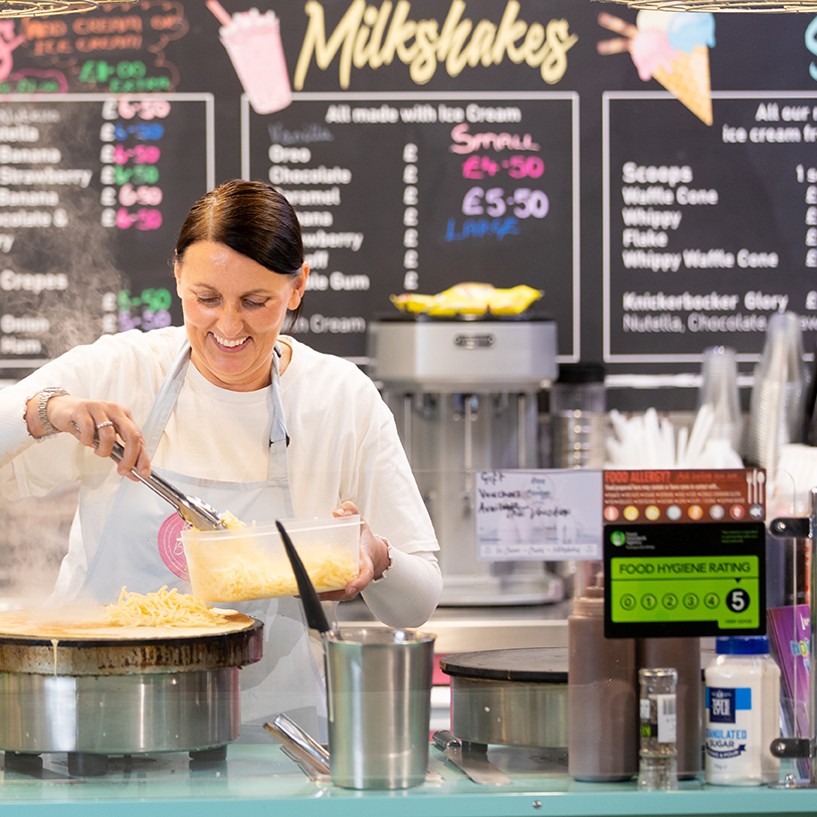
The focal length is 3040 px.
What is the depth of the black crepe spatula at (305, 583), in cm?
370.6
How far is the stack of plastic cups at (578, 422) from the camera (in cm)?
652.3
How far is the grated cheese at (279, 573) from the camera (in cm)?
374.5
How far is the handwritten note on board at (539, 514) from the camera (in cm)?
375.1
